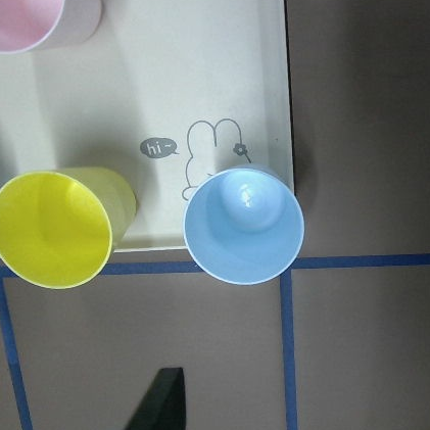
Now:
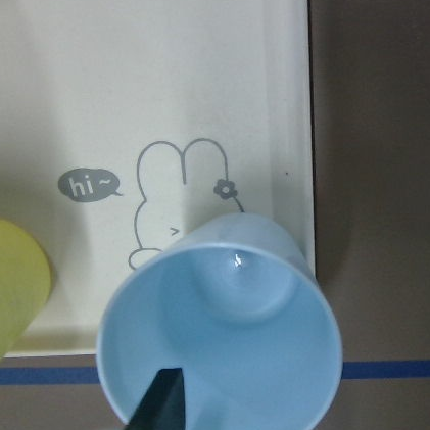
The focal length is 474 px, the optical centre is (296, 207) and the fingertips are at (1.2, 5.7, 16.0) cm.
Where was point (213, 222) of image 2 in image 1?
[233, 167]
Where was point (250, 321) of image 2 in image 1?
[258, 230]
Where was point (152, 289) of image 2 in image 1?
[203, 204]
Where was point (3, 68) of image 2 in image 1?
[108, 78]
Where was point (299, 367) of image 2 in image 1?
[285, 245]
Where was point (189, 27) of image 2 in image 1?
[217, 53]
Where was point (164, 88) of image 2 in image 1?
[203, 89]
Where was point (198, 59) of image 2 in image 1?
[223, 72]
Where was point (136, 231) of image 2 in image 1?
[186, 176]
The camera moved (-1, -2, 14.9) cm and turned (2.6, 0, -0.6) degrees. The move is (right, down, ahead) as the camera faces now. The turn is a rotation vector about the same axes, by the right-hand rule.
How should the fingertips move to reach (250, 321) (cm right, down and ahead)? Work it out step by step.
Same point in image 1: (258, 230)
Lens distortion: small
Without the rotation = (258, 230) rotated by (-2.6, 0, 0.6) degrees = (258, 251)
Shift in y = 251 - 321 = -70 px
Pixels from centre = 251 - 207 = 44 px
Depth = (focal length × move down - pixels from centre × move ahead) / shift = (474 × (-2) - 44 × 14.9) / (-70) = (-948 - 655.6) / (-70) = -1603.6 / (-70) = 22.9 cm
Right of the camera = (x - centre x) × depth / focal length = (250 - 296) × 22.9 / 474 = -2.2 cm
Down from the camera = (y - centre y) × depth / focal length = (321 - 207) × 22.9 / 474 = 5.5 cm
Offset = (right, down, depth) - fingertips = (-2.2, 5.5, 22.9) - (1.2, 5.7, 16.0) = (-3.4, -0.2, 6.9) cm
Would closing now pinch that exact spot? no
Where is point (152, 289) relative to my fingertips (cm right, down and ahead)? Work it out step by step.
Same point in image 1: (203, 204)
Lens distortion: small
Without the rotation = (203, 204) rotated by (-2.6, 0, 0.6) degrees = (203, 225)
Shift in y = 225 - 289 = -64 px
Pixels from centre = 225 - 207 = 18 px
Depth = (focal length × move down - pixels from centre × move ahead) / shift = (474 × (-2) - 18 × 14.9) / (-64) = (-948 - 268.2) / (-64) = -1216.2 / (-64) = 19.0 cm
Right of the camera = (x - centre x) × depth / focal length = (152 - 296) × 19.0 / 474 = -5.8 cm
Down from the camera = (y - centre y) × depth / focal length = (289 - 207) × 19.0 / 474 = 3.3 cm
Offset = (right, down, depth) - fingertips = (-5.8, 3.3, 19.0) - (1.2, 5.7, 16.0) = (-7.0, -2.4, 3.0) cm
Would closing now pinch that exact spot? no
